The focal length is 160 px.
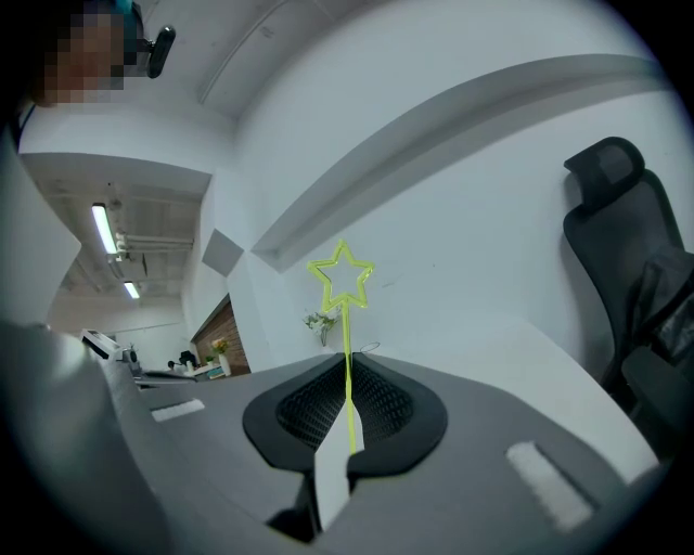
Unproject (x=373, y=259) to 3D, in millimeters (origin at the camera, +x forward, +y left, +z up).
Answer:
(605, -94, 57)

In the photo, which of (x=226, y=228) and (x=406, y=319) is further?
(x=226, y=228)

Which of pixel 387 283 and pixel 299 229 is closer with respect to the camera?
pixel 387 283

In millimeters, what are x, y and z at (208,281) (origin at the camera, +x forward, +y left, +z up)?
(1443, 1498, -70)

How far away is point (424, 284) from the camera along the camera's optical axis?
0.513 m

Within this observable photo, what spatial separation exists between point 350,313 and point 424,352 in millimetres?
322

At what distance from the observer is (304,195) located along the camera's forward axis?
1.918 ft

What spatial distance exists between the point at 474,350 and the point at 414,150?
71.9 cm

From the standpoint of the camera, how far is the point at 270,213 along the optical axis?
2.238ft

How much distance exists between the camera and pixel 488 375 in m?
0.392

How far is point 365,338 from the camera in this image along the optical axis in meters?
0.637

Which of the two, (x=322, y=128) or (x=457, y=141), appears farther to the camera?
(x=322, y=128)

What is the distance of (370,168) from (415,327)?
2.012 ft

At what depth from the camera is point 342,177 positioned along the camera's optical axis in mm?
559

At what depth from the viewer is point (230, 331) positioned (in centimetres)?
150.8

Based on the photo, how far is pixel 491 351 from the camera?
0.393 meters

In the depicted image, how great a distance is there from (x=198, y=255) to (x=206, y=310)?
76.6 centimetres

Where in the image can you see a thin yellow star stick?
(348, 364)
